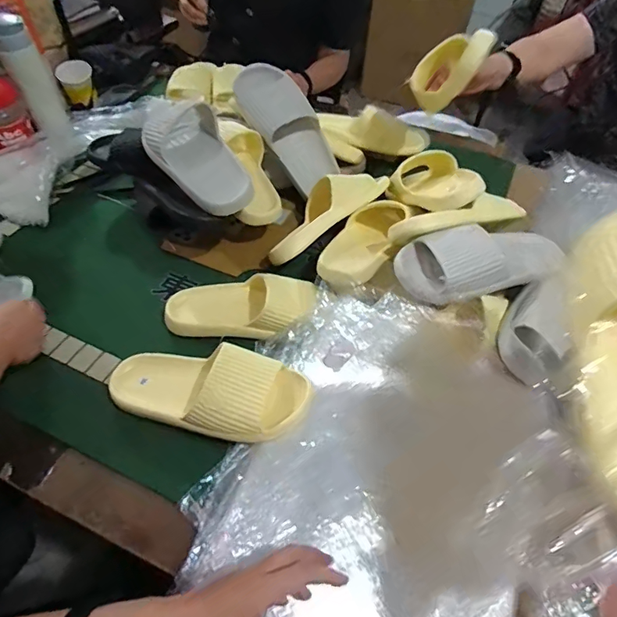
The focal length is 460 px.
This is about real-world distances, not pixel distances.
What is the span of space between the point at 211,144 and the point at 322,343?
0.349 m

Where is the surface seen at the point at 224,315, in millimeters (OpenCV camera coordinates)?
(-119, 9, 647)

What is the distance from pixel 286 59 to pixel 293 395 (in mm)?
1209

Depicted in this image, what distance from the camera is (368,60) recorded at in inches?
82.07

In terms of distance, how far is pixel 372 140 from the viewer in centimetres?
89.4

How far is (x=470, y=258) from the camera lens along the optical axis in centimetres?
61.5

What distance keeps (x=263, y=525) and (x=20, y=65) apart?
86.5cm

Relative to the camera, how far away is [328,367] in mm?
581

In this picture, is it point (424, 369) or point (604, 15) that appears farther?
point (604, 15)

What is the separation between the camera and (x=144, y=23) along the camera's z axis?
1346 millimetres

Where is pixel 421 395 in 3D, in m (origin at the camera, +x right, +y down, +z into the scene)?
(0.153, 0.118, 0.619)

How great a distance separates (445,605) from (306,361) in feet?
0.962

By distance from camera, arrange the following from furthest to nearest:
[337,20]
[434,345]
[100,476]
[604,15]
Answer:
[337,20] > [604,15] > [434,345] > [100,476]

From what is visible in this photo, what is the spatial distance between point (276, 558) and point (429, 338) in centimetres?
33.2

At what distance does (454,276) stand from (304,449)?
0.299 metres

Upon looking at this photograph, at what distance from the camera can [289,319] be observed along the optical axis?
606 mm

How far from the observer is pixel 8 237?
0.733m

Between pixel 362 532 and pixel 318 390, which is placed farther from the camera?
pixel 318 390

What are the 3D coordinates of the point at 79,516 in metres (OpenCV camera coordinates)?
(-0.249, 0.226, 0.496)

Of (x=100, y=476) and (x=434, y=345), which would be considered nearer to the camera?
(x=100, y=476)

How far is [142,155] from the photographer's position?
2.515 feet

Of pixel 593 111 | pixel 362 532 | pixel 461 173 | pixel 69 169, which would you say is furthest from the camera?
pixel 593 111

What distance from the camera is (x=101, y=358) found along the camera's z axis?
2.008 feet
